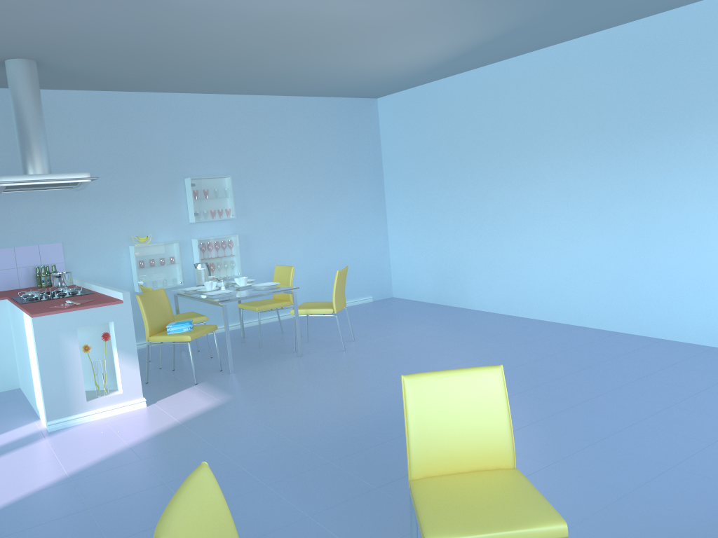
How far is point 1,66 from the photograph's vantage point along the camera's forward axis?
15.3 feet

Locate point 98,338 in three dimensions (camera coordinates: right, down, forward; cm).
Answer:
(-184, 49, 440)

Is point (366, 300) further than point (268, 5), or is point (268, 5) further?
point (366, 300)

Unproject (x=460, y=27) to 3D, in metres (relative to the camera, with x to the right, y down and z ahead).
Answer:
(0.76, -1.82, 4.67)

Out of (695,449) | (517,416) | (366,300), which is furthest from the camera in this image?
(366,300)

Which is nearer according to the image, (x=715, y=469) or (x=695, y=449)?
(x=715, y=469)

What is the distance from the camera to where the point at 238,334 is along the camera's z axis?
6.45 m

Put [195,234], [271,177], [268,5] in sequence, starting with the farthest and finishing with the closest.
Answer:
[271,177], [195,234], [268,5]

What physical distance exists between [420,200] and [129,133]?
322 centimetres

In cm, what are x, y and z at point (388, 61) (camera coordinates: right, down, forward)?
(26, -188, 563)

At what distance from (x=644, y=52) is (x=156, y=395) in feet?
14.9

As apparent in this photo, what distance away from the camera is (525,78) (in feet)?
19.1

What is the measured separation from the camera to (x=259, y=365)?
16.8 feet

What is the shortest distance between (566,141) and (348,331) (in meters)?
2.67

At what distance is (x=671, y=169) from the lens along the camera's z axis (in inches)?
184

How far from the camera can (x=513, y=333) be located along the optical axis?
5.48 metres

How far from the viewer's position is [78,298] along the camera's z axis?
14.6ft

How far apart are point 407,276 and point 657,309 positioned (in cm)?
328

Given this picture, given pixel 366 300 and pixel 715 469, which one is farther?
pixel 366 300

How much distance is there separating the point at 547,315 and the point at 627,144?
1711 millimetres

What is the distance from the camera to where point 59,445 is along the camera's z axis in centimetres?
365

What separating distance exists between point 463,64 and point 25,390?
4799mm

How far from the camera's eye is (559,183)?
5.51 m
